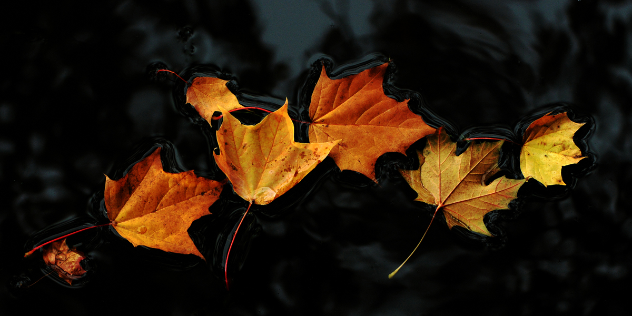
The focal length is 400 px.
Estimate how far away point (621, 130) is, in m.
0.322
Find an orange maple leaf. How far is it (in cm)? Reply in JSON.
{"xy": [461, 183], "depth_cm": 29.6}
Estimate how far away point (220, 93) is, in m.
0.311
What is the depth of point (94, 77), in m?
0.322
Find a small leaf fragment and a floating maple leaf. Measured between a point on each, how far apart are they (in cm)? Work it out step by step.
Small leaf fragment: pixel (64, 260), depth ≈ 30.3 cm
Floating maple leaf: pixel (264, 159), depth ≈ 28.0 cm
Offset in the image plane ≈ 17.3 cm
Depth offset = 30.3 − 28.0 = 2.3 cm
Total distance = √(offset in the image plane² + depth offset²) = √(17.3² + 2.3²) = 17.5 cm
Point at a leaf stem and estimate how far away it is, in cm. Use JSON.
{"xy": [249, 108], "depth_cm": 31.6}
